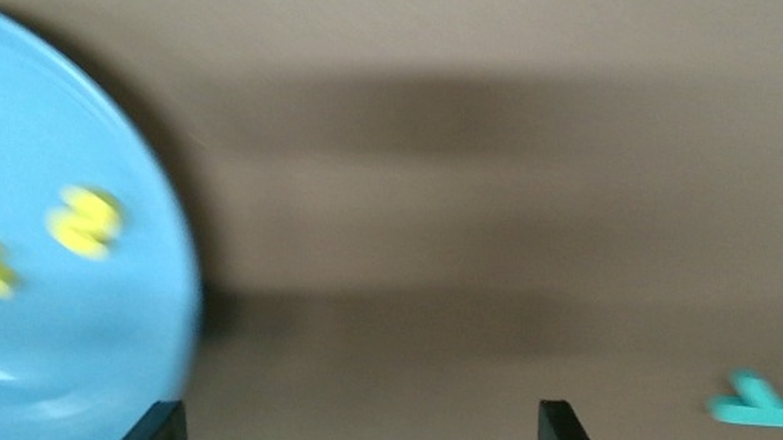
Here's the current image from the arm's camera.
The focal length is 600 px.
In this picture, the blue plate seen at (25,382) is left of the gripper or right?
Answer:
left
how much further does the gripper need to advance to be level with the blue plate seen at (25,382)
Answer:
roughly 7.5 cm
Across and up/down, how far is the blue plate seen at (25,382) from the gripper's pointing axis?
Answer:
14.3 cm to the left, 2.4 cm down
